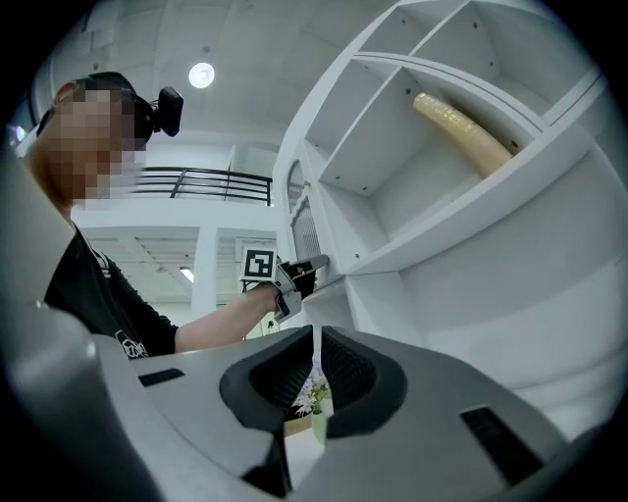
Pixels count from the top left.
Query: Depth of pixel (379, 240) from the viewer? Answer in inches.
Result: 18.2 in, roughly.
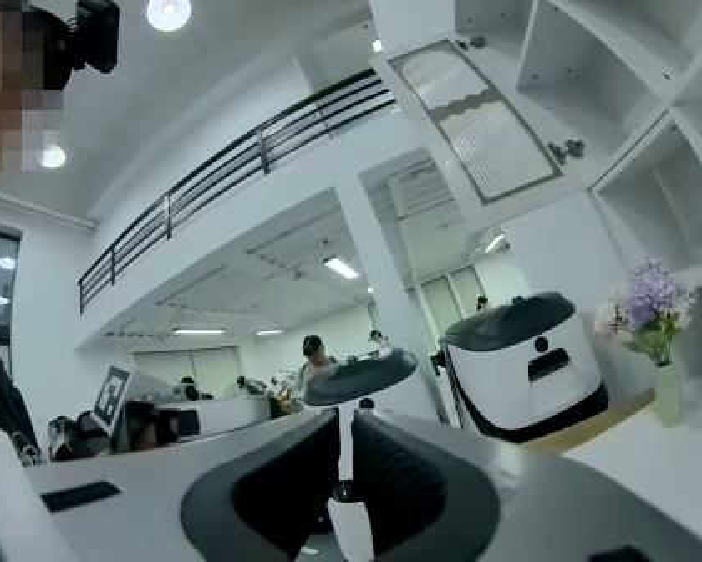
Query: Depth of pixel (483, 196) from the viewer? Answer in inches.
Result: 19.8 in, roughly.
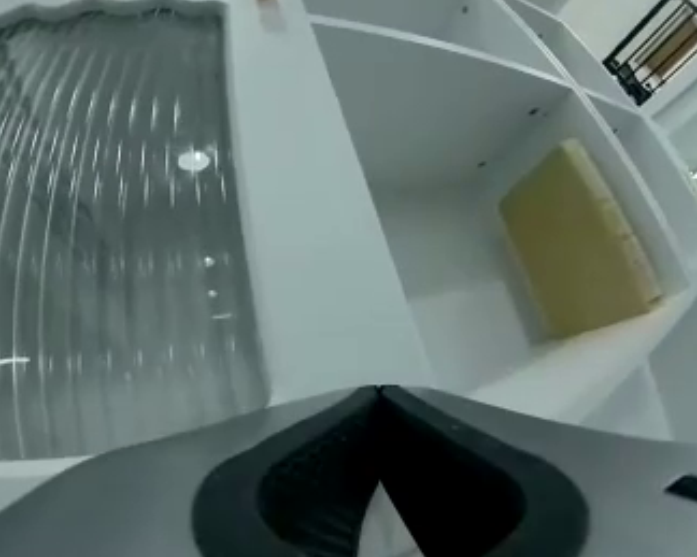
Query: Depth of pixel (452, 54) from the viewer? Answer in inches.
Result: 10.8 in, roughly.
